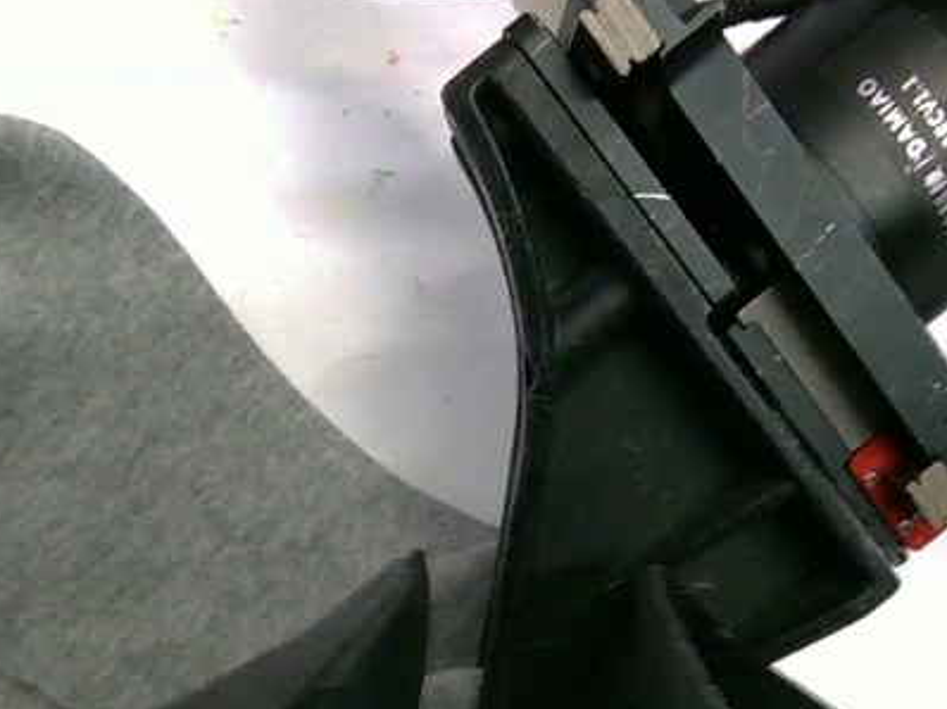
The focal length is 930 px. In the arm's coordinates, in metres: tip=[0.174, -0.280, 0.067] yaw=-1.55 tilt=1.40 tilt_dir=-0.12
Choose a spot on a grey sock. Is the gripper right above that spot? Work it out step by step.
Grey sock: at (77, 491)
Where the gripper would land: (530, 583)
Error right in the image ≈ -0.059 m
Error up in the image ≈ 0.018 m
Image right, in the arm's axes = (cos(yaw), sin(yaw)) = (cos(-1.55), sin(-1.55)) = (0.021, -1.000)
Image up, in the arm's axes = (-sin(yaw), cos(yaw)) = (1.000, 0.021)
Move = error right × image right + error up × image up = -0.059 × (0.021, -1.000) + 0.018 × (1.000, 0.021) = (0.017, 0.059) m
Target = tip + move = (0.174, -0.280) + (0.017, 0.059) = (0.191, -0.221) m
Length of the move = √(0.017² + 0.059²) = 0.061 m
Lined up (within 0.02 m)? 0.061 ≥ 0.02, so no
